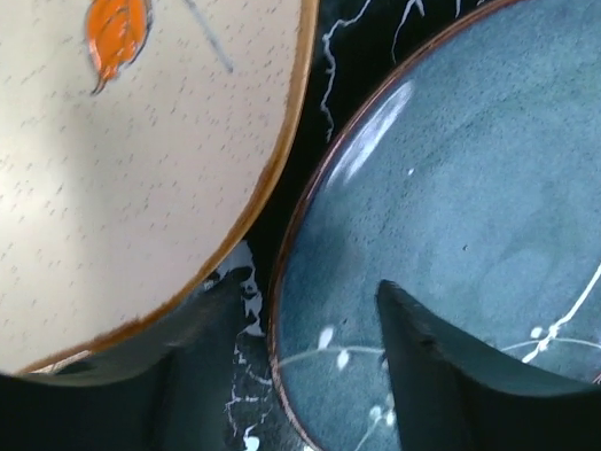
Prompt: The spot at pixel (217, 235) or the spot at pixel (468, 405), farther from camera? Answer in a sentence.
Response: Between the spot at pixel (468, 405) and the spot at pixel (217, 235), the one that lies farther from the camera is the spot at pixel (217, 235).

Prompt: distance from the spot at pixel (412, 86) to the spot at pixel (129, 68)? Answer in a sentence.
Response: The spot at pixel (129, 68) lies at a distance from the spot at pixel (412, 86) of about 8 cm.

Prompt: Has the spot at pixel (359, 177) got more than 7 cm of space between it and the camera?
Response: yes

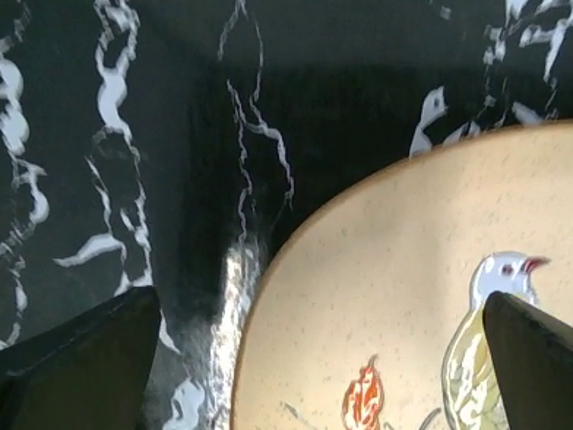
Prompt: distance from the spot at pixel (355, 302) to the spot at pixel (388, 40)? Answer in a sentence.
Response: The spot at pixel (388, 40) lies at a distance from the spot at pixel (355, 302) of about 9 cm.

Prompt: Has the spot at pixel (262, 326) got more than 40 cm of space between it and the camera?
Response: no

